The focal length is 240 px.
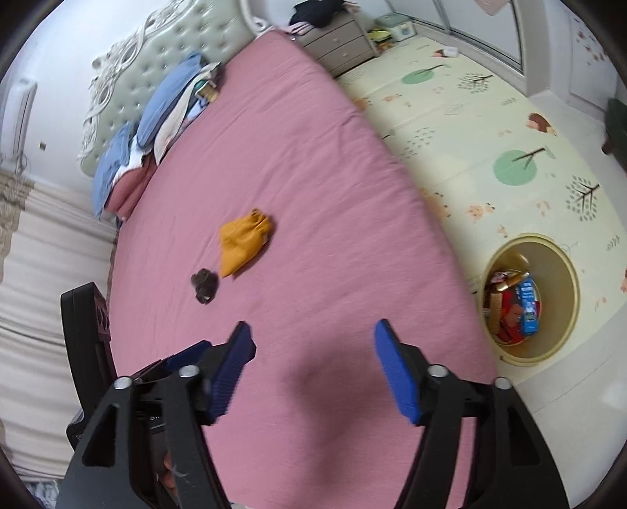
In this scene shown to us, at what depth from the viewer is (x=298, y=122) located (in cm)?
50.1

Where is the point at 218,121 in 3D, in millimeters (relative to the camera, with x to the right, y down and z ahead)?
(-391, -582, 819)

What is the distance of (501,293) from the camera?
56.0cm

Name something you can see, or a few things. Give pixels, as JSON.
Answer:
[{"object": "bin", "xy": [564, 259]}]

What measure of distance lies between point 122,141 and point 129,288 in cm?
104.2

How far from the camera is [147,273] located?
2.719ft

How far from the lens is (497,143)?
663 mm

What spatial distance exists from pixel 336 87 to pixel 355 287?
51.8cm

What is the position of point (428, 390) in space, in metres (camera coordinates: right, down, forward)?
(0.039, 0.043, 0.066)

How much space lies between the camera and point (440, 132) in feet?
2.681

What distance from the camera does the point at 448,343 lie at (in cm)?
24.4

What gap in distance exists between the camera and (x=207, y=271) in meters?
0.492

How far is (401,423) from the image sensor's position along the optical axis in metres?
0.236

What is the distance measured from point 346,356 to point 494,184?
82.9cm

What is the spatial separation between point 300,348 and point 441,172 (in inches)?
32.70

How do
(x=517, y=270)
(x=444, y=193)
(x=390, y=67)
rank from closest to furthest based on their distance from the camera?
1. (x=517, y=270)
2. (x=444, y=193)
3. (x=390, y=67)

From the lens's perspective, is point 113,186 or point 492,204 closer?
point 492,204

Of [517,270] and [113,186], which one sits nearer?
[517,270]
